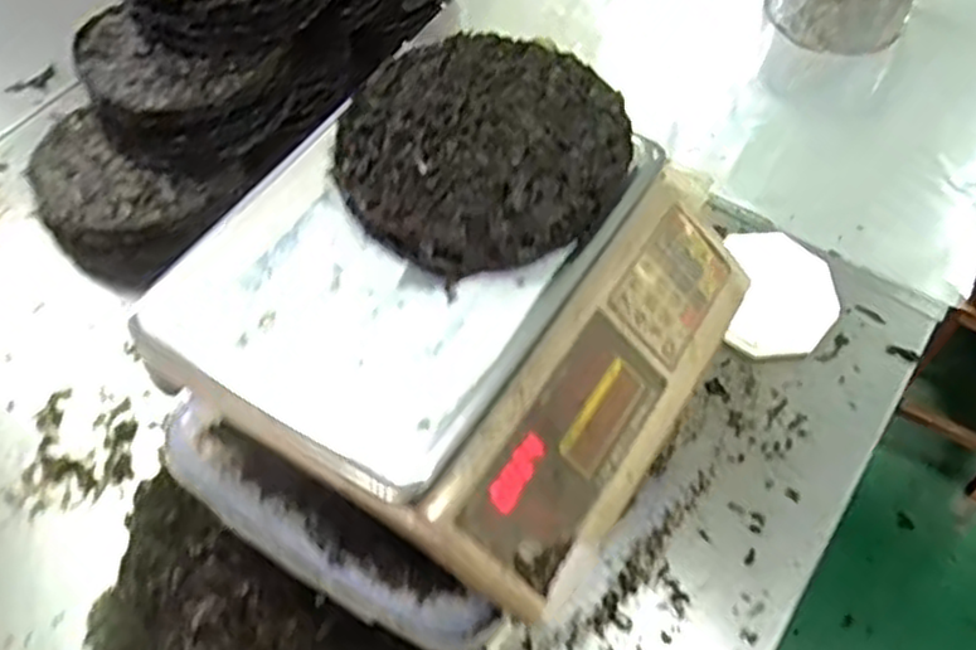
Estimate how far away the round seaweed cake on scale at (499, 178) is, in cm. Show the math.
Opposite edges: (333, 157), (633, 157)
True size ~ 21.0 cm
Apparent size = 633 - 333 = 300 px
Focal length ~ 870 px
Depth = focal length * true size / apparent size = 870 * 21.0 / 300 = 60.9 cm
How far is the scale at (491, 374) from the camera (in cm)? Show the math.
Opposite edges: (226, 215), (634, 493)
True size ~ 34.8 cm
Apparent size = sqrt((634 - 226)**2 + (493 - 215)**2) = 494 px
Depth = focal length * true size / apparent size = 870 * 34.8 / 494 = 61.3 cm
